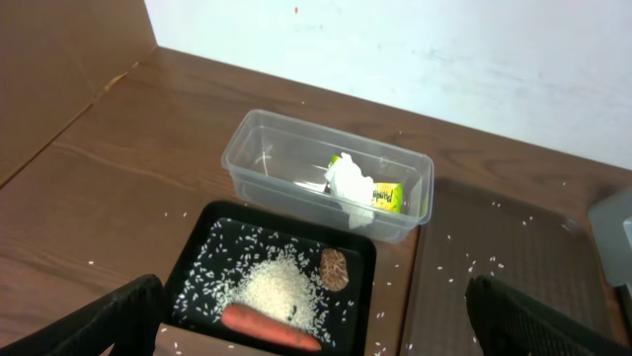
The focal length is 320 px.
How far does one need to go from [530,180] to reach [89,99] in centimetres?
90.9

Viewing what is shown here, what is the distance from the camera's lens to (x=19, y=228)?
0.480 meters

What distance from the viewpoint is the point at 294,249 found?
502mm

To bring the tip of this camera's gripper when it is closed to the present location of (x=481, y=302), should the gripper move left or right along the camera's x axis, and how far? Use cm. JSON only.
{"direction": "right", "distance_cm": 4.7}

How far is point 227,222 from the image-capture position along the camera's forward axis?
0.516m

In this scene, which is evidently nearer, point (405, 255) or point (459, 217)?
point (405, 255)

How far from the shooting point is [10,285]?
1.419 ft

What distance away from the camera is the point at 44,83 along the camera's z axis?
54.8cm

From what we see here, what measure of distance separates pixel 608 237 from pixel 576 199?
100 mm

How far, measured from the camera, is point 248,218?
512 millimetres

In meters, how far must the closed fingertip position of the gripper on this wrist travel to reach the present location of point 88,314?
0.056

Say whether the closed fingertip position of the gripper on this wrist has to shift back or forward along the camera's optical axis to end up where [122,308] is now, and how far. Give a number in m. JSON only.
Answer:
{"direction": "back", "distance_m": 0.020}

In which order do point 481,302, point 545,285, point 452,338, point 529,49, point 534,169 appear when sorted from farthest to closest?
point 534,169 > point 529,49 > point 545,285 > point 452,338 > point 481,302

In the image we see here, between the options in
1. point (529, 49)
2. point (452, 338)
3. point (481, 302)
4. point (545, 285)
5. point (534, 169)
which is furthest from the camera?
point (534, 169)

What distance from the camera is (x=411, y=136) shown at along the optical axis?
687mm

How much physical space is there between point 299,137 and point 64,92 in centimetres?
44.5

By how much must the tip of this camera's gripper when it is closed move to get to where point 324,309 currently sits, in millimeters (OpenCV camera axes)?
(9, 151, 358)

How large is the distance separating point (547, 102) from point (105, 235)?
833 mm

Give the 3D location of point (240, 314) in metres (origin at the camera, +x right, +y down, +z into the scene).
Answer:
(-0.101, 0.176, 0.412)

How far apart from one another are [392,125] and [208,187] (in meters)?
0.402

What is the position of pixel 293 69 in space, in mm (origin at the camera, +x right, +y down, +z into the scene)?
(-57, -247, 731)

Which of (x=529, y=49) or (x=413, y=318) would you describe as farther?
(x=529, y=49)

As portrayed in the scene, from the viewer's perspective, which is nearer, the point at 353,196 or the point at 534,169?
the point at 353,196

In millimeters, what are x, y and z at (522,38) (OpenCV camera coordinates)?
(359, -247, 559)

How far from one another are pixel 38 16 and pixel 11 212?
0.313 meters

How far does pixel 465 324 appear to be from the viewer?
462 millimetres

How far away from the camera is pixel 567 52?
55.9 centimetres
